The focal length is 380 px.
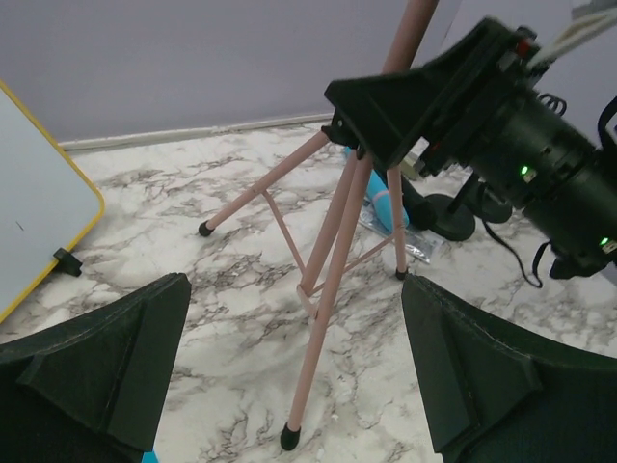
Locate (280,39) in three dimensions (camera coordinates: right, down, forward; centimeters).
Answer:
(-5.7, -35.6, 67.8)

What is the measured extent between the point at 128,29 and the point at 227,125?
244 mm

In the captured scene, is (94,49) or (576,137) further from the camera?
(94,49)

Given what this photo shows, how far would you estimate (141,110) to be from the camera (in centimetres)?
64.6

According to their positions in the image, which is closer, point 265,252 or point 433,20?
point 265,252

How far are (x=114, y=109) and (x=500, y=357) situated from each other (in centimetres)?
69.8

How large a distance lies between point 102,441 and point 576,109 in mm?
889

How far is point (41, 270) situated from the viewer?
16.69 inches

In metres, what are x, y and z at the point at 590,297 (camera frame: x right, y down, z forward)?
(0.496, 0.109, 0.665)

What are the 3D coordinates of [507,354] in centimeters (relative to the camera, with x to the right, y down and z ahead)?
(3.8, 2.3, 7.2)

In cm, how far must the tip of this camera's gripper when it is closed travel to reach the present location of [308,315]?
36.5

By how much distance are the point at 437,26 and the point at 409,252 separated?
57.9 centimetres

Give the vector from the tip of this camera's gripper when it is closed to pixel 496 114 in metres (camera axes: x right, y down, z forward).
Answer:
(0.113, -0.089, 0.068)

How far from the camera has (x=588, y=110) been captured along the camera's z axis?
70.2cm

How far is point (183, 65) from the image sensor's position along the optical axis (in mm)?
626

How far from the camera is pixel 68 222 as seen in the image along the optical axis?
45.8cm

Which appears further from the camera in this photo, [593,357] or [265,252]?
[265,252]

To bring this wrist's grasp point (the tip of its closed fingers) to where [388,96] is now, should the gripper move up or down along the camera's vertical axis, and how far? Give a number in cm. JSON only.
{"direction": "up", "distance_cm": 10.8}

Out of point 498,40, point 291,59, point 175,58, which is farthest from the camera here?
point 291,59

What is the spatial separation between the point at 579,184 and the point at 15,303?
0.51 meters

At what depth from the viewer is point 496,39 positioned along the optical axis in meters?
0.20

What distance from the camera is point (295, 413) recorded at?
1.223ft

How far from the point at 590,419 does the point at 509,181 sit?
20.4cm

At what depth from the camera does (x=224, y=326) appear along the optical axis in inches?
18.30

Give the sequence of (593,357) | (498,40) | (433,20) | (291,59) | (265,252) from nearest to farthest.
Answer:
(593,357)
(498,40)
(265,252)
(291,59)
(433,20)

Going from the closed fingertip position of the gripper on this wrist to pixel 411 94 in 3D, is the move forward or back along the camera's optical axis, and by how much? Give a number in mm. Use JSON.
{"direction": "forward", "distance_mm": 84}

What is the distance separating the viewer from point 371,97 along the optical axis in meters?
0.25
